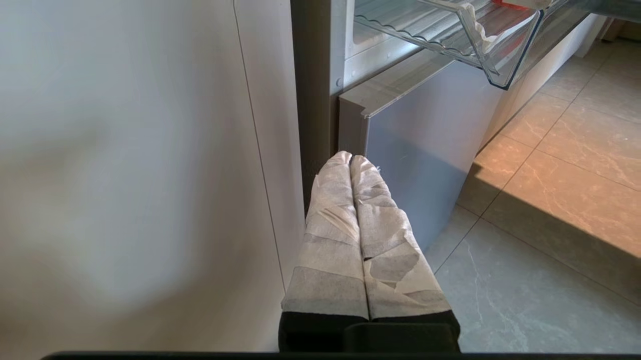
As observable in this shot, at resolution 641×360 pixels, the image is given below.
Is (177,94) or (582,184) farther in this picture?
(582,184)

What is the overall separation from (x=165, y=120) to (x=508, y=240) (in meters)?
1.30

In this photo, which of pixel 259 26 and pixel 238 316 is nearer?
pixel 259 26

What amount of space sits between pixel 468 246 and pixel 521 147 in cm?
73.0

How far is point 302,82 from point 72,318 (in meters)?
0.35

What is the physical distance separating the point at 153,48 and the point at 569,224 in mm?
1541

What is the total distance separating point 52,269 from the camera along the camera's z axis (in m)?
0.27

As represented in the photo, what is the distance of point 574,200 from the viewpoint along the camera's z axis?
1.36m

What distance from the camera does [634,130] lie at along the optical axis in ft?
5.52

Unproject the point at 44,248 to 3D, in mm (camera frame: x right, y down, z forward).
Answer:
(-224, 54, 261)

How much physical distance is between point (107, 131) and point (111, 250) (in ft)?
0.42

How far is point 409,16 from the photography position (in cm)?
47.0

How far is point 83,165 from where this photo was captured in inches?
10.10

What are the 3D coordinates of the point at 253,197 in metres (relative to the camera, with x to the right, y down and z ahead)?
(-0.084, 0.020, 0.415)

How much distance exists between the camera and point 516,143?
1624 millimetres

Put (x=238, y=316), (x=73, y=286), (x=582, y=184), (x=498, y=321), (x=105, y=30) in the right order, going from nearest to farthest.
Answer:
(x=105, y=30)
(x=73, y=286)
(x=238, y=316)
(x=498, y=321)
(x=582, y=184)

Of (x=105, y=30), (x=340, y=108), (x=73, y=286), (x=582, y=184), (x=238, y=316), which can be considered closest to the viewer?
(x=105, y=30)

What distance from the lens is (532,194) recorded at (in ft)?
4.54

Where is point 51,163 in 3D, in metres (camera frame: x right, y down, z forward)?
(-0.200, -0.014, 0.239)

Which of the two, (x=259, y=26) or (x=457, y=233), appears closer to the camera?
(x=259, y=26)

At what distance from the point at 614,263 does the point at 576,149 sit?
26.33 inches

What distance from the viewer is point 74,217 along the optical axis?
272 millimetres

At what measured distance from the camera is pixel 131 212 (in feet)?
1.03
